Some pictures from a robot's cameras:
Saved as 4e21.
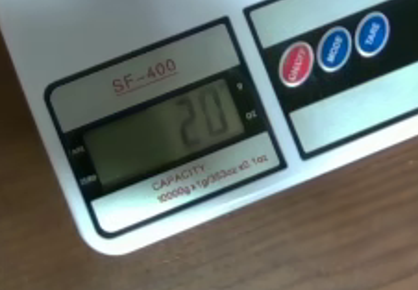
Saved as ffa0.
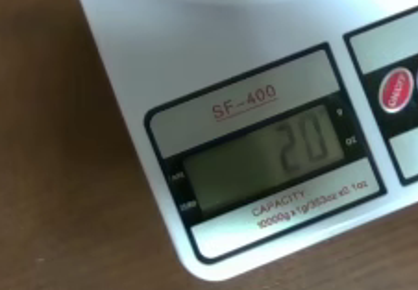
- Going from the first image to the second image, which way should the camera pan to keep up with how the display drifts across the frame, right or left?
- right
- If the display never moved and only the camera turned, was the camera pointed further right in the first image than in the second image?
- yes
